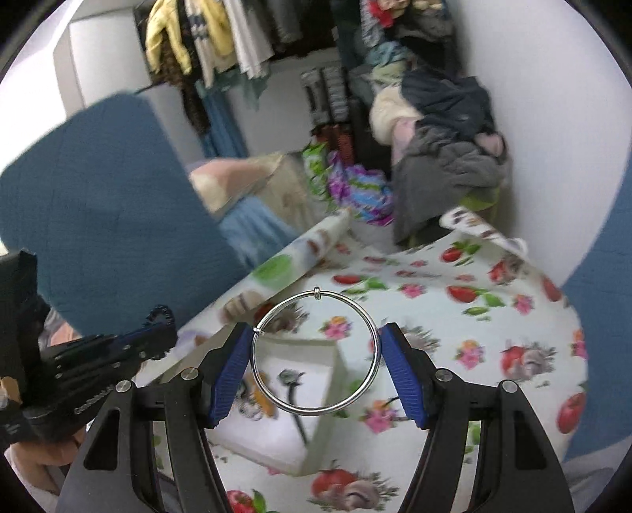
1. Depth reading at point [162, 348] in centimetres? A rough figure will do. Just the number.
15
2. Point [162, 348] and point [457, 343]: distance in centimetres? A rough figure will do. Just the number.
41
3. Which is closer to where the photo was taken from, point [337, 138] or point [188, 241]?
point [188, 241]
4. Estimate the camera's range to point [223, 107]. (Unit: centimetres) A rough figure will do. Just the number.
191
